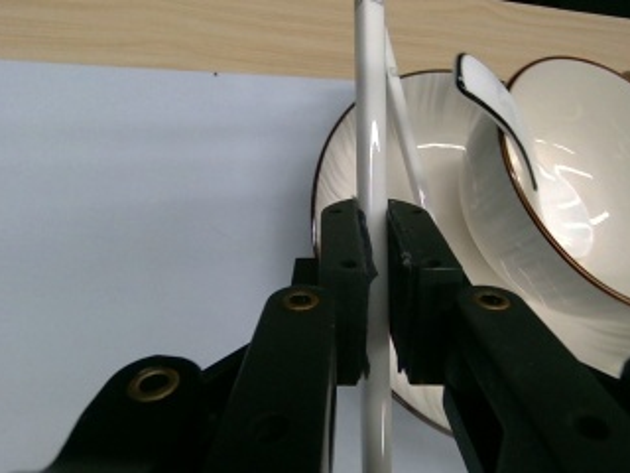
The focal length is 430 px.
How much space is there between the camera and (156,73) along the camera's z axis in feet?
0.693

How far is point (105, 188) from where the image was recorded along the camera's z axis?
7.29 inches

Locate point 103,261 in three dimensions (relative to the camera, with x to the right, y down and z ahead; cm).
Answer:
(-8.3, 1.0, 17.4)

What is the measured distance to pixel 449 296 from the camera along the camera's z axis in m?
0.074

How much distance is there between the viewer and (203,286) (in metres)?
0.181

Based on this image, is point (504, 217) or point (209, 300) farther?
point (209, 300)

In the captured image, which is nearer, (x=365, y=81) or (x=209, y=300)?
(x=365, y=81)

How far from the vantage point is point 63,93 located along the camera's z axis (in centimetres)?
19.6

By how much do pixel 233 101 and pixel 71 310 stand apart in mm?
119

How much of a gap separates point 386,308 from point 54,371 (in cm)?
12.9

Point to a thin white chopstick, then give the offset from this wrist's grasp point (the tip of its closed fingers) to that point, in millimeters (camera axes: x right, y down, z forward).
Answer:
(373,119), offset (-3, -30, -9)

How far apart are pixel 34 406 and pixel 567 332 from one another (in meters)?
0.228

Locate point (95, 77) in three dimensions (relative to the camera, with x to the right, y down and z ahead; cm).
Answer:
(-10.1, -7.3, 20.2)

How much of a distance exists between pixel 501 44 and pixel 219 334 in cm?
28.3

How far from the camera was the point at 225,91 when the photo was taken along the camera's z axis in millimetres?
217

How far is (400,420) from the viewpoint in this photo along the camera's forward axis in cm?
18.0

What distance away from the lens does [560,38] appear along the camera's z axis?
32.7 centimetres

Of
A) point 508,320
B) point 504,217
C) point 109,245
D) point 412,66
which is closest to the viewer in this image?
point 508,320
